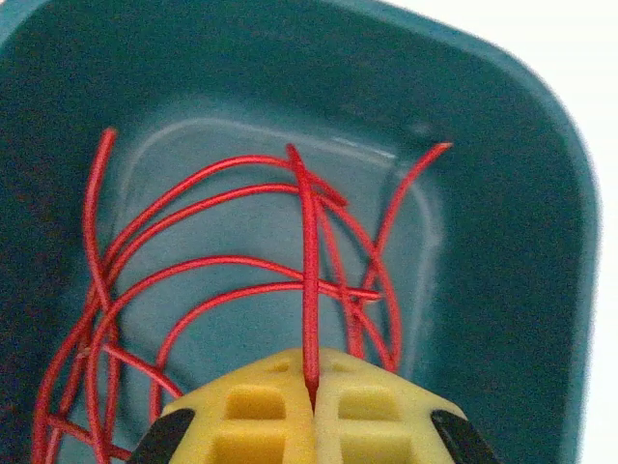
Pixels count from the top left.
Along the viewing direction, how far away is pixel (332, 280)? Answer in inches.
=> The depth is 6 in.
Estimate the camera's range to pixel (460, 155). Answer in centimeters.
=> Around 14 cm.
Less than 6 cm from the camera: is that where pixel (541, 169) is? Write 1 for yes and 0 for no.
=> 0
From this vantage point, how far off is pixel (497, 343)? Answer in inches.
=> Around 5 in.
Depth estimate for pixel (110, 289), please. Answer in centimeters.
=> Its depth is about 14 cm.
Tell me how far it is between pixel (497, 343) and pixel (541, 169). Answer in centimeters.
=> It's about 6 cm.
